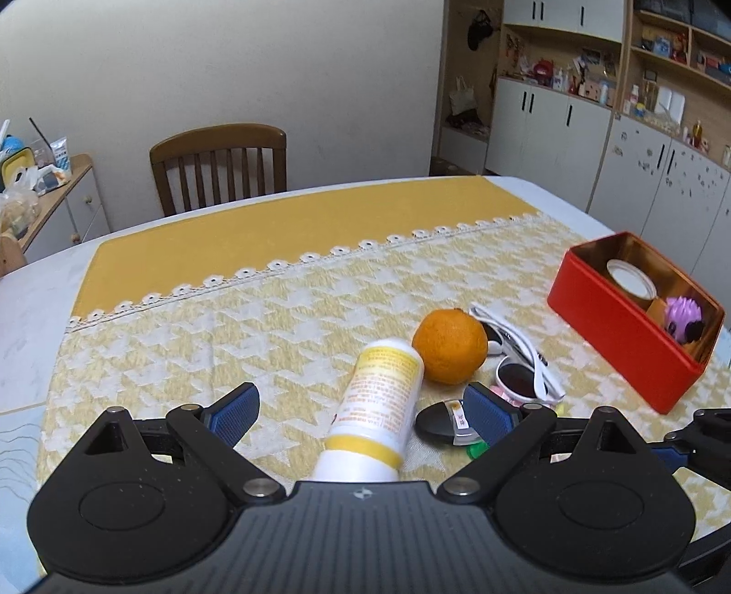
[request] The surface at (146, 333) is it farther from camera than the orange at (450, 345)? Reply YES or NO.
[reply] YES
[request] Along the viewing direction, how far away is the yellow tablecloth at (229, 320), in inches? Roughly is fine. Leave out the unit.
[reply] 11
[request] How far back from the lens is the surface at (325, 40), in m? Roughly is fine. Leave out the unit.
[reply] 0.87
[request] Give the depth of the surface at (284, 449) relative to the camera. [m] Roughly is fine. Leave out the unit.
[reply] 0.20
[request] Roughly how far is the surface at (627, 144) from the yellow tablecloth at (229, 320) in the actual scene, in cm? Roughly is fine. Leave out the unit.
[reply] 217
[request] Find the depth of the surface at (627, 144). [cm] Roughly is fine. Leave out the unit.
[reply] 135
